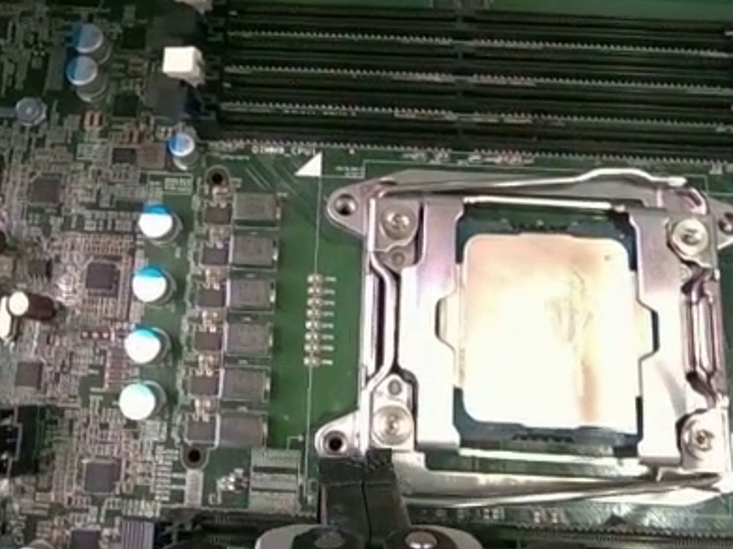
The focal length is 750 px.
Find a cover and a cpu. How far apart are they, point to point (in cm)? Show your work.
Cover: pixel (424, 325), depth ≈ 17.0 cm
Cpu: pixel (552, 340), depth ≈ 16.7 cm
Gap across the image ≈ 2.8 cm
Depth gap = 17.0 - 16.7 = 0.3 cm
Straight-line distance = √(gap across the image² + depth gap²) = √(2.8² + 0.3²) = 2.8 cm
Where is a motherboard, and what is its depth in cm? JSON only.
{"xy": [261, 287], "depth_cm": 17.3}
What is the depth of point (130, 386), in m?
0.166
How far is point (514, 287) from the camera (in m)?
0.171
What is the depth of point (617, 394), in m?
0.165
